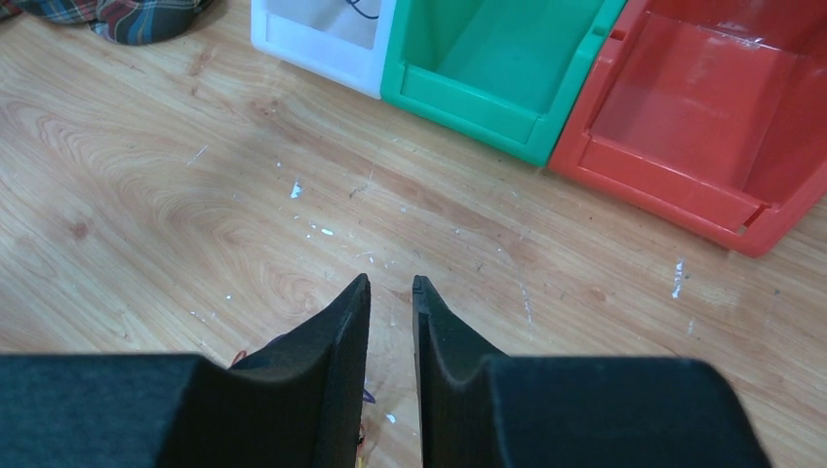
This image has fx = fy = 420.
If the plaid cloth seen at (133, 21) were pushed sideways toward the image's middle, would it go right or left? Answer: right
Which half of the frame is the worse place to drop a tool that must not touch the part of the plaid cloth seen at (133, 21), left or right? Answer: left
